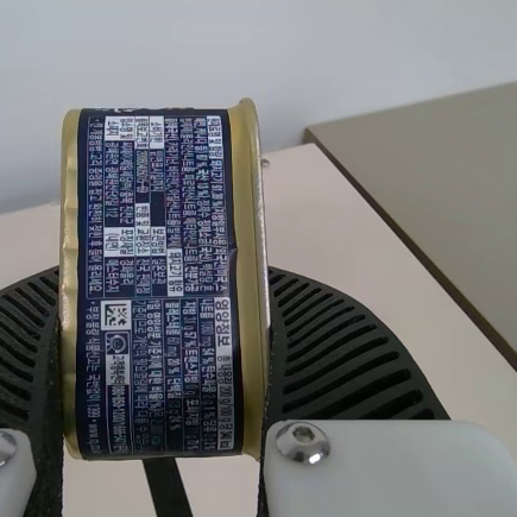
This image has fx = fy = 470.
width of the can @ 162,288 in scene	4.5 centimeters
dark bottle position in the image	Not in this picture
